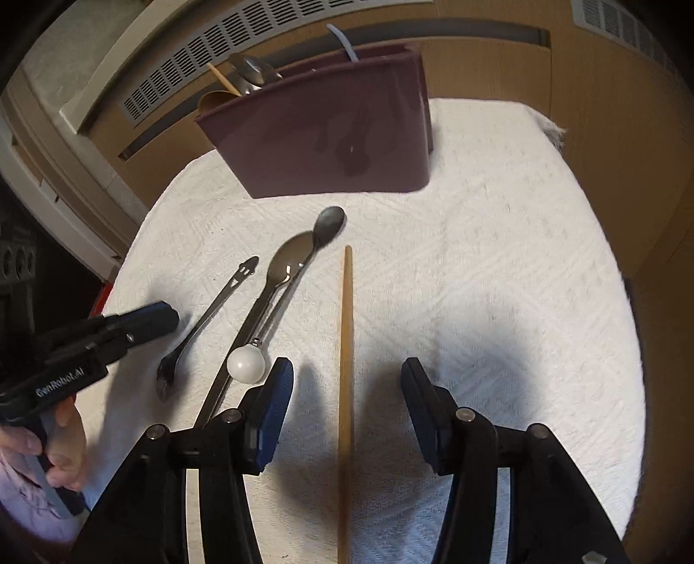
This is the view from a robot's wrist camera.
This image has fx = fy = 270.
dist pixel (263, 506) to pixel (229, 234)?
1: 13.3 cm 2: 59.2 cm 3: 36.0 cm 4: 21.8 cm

4: 21.8 cm

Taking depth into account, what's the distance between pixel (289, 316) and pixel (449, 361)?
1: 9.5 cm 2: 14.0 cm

1: 9.5 cm

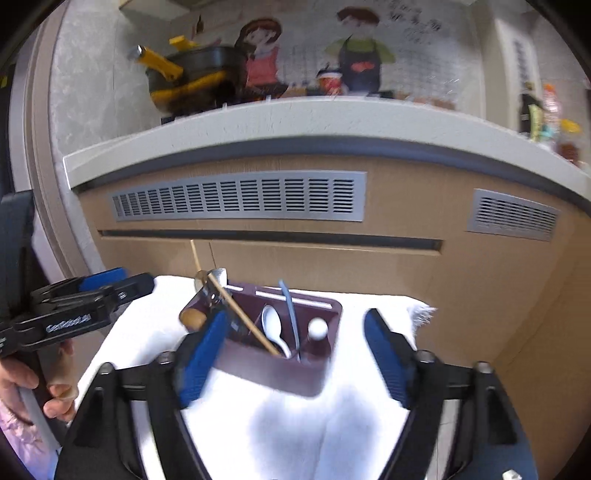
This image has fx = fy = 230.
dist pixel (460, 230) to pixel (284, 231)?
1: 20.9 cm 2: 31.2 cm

2: 31.2 cm

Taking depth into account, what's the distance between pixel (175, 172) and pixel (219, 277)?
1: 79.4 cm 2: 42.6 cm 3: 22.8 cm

3: 22.8 cm

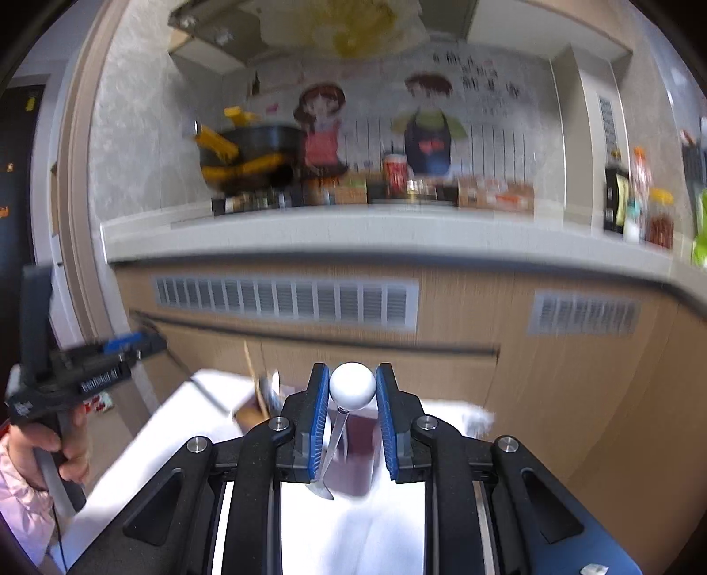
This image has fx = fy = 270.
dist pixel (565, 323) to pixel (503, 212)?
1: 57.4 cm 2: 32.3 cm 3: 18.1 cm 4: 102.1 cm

1: 57.4 cm

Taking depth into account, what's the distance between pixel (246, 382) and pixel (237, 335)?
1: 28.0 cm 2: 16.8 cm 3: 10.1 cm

3: 10.1 cm

